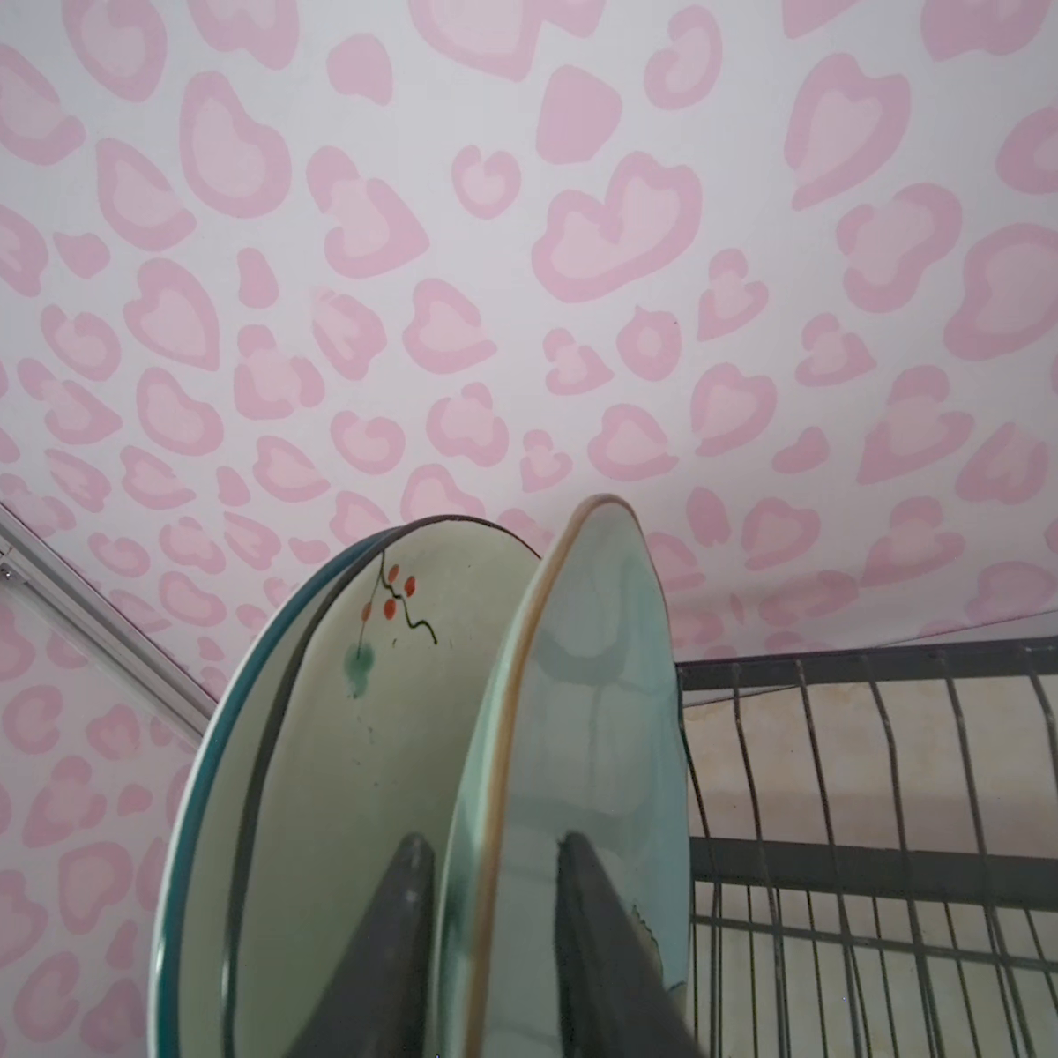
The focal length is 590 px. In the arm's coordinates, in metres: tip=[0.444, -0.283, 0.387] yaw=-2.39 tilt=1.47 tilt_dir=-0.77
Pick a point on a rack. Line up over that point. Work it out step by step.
Rack: pixel (902, 865)
Going straight down, the gripper lands at: (483, 870)
Error right in the picture ≈ 0.112 m
Error up in the picture ≈ 0.123 m
Picture right, in the arm's axes = (cos(yaw), sin(yaw)) = (cos(-2.39), sin(-2.39)) = (-0.731, -0.683)
Picture up, in the arm's axes = (-sin(yaw), cos(yaw)) = (0.683, -0.731)
Move = error right × picture right + error up × picture up = 0.112 × (-0.731, -0.683) + 0.123 × (0.683, -0.731) = (0.002, -0.166) m
Goal = tip + move = (0.444, -0.283) + (0.002, -0.166) = (0.446, -0.449) m
Length of the move = √(0.002² + (-0.166)²) = 0.166 m
Lined up before the move (within 0.02 m)? 0.166 ≥ 0.02, so no
